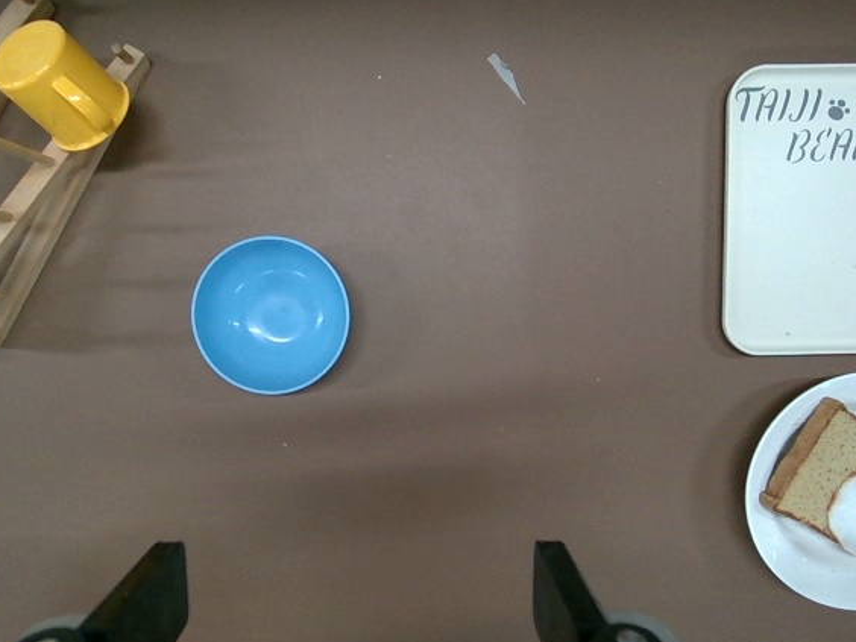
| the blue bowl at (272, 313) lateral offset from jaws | Left: 10.6cm. |
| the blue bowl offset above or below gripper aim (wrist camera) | Up: 4.6cm. |
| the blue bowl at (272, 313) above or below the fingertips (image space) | Above. |
